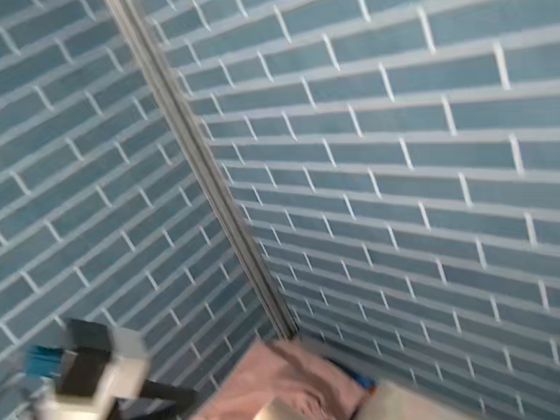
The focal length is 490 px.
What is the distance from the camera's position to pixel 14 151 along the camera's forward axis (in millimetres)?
706

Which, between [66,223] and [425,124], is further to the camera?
[66,223]

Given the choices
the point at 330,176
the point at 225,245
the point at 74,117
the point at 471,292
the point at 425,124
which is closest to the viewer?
the point at 425,124

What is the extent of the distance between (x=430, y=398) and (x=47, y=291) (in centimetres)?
61.8

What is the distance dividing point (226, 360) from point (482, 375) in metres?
0.488

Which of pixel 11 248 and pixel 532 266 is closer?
pixel 532 266

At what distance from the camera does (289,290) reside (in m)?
0.972

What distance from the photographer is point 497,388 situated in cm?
68.1

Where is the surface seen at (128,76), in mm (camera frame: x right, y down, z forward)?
(-248, -204, 803)

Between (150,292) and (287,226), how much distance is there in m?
0.268

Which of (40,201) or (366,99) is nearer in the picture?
(366,99)

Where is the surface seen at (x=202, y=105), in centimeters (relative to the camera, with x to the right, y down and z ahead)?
(-12.6, -15.7, 79.5)

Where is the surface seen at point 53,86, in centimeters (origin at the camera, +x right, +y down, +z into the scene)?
(-33.8, -17.2, 73.0)

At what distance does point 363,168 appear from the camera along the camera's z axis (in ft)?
2.025

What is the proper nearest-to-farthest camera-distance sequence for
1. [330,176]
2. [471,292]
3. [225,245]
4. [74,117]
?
[471,292], [330,176], [74,117], [225,245]

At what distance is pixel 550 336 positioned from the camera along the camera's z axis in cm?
55.7

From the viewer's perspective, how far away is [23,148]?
71.4 cm

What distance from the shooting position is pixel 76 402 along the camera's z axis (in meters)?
0.264

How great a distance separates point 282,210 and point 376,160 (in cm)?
25.5

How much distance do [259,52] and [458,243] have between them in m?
0.330

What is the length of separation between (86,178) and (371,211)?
449mm

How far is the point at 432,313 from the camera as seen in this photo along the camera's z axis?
68.9 cm

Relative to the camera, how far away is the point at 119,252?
0.820 metres
